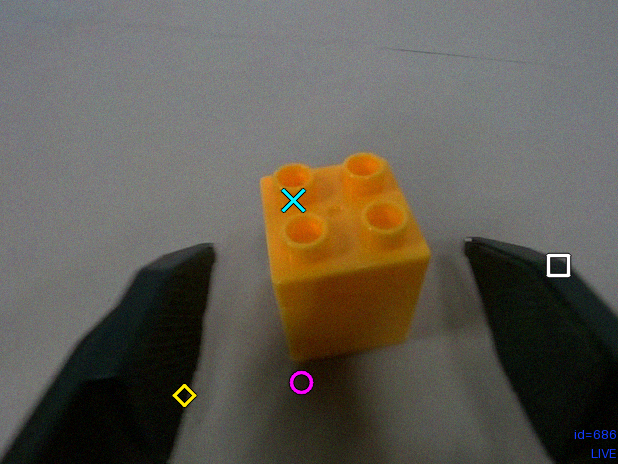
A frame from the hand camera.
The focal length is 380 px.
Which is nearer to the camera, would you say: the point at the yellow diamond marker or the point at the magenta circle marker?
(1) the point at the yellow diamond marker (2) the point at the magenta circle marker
1
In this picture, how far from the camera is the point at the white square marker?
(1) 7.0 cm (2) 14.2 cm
1
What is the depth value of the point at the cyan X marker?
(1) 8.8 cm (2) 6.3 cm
1
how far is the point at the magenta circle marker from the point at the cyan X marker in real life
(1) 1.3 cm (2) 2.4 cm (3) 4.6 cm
3
